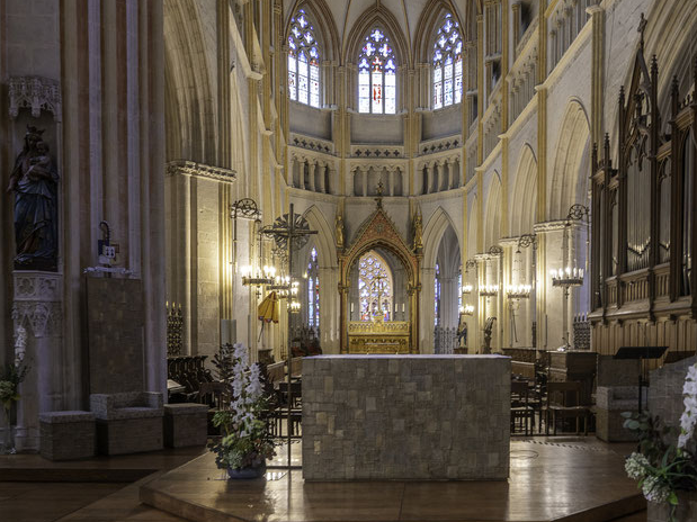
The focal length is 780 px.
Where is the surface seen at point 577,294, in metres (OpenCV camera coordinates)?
(5.93, 0.86, 20.41)

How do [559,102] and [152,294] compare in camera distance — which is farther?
[559,102]

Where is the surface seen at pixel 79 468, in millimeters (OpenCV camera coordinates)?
(-2532, 1952, 7390)

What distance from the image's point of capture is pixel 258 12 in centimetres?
2495

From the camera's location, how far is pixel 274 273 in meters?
20.7

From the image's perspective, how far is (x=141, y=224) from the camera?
378 inches

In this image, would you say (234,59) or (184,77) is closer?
(184,77)

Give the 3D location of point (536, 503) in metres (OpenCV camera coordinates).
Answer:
(1.25, 1.61, 5.26)

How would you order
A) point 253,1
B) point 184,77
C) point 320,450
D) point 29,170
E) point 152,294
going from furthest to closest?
point 253,1 → point 184,77 → point 152,294 → point 29,170 → point 320,450

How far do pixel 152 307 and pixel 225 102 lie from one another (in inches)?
298

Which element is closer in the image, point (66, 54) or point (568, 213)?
point (66, 54)

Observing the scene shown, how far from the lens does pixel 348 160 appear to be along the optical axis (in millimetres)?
36939

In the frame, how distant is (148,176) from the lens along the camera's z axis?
9.68 metres

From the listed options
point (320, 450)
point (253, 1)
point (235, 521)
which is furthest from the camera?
point (253, 1)

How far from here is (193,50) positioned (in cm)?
1543

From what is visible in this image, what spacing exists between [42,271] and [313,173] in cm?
2821

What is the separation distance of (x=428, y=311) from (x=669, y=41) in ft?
75.4

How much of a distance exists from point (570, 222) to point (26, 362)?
15511mm

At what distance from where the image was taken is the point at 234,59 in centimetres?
1865

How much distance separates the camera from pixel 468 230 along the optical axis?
111 ft

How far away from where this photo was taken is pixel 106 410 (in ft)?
26.9

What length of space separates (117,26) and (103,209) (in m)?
2.25

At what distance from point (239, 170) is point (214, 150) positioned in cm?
411
